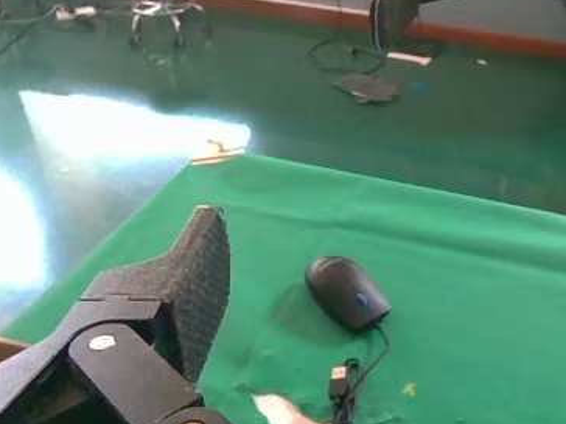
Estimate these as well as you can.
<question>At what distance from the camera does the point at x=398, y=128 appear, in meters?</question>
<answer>2.414 meters</answer>
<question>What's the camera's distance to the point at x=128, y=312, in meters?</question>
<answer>0.122 meters</answer>
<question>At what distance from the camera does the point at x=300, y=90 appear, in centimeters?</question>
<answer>268.4 centimeters</answer>
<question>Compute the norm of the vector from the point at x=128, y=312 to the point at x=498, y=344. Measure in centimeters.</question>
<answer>58.1 centimeters</answer>
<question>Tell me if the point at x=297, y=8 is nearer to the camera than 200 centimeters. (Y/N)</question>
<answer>N</answer>
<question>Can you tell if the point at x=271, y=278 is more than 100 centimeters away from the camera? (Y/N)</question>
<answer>N</answer>
